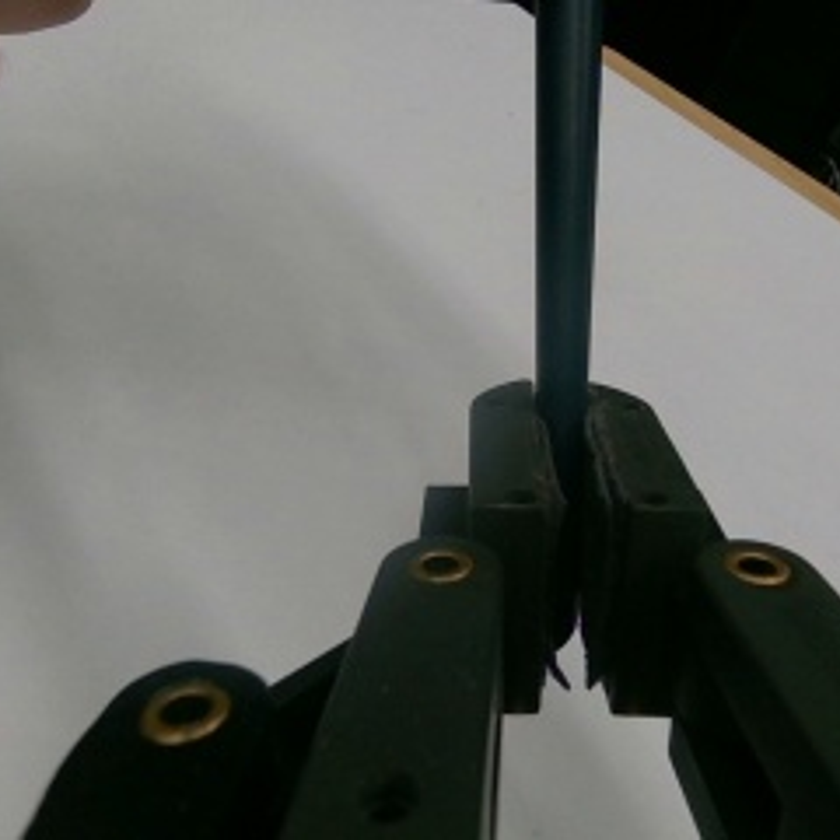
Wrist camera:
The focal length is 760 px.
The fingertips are 7.0 cm off the table.
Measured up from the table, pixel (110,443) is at 0.0 cm.
